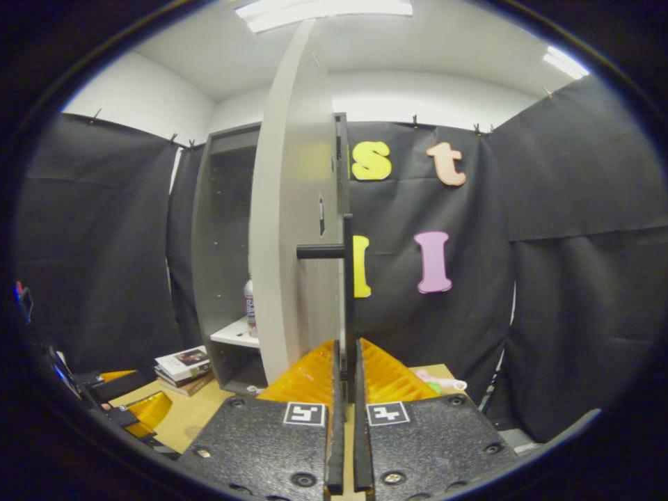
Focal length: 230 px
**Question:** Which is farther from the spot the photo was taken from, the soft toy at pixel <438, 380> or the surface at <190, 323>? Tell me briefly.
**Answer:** The surface at <190, 323>, I'd say.

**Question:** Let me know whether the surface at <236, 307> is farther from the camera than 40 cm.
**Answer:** Yes.

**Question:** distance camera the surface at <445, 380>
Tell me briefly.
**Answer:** Estimated at 49.7 cm.

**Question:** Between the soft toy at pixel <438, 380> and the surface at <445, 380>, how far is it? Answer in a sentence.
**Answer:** It's about 2.2 cm.

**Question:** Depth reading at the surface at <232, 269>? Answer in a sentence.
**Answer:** It's roughly 57.4 cm from the lens.

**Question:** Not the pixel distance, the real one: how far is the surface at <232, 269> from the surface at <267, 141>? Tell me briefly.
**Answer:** Around 53.3 cm, point to point.

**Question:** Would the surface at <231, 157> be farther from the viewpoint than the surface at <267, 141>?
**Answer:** Yes.

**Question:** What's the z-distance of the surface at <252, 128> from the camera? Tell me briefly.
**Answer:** Maybe 41.1 cm.

